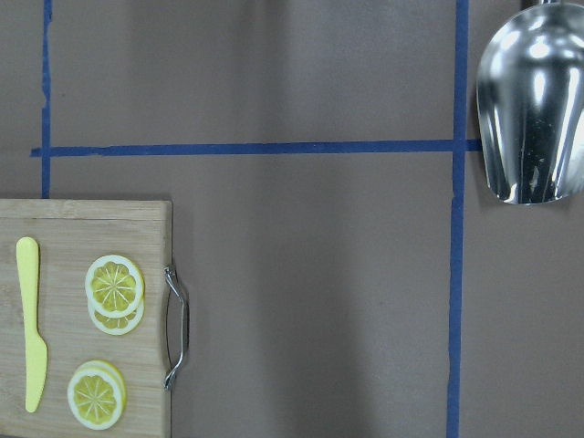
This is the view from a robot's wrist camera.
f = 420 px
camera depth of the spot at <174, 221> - 40.8 centimeters
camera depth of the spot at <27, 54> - 43.5 centimeters
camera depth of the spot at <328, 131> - 38.0 centimeters
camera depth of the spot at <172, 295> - 40.6 centimeters
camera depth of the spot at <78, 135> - 42.5 centimeters
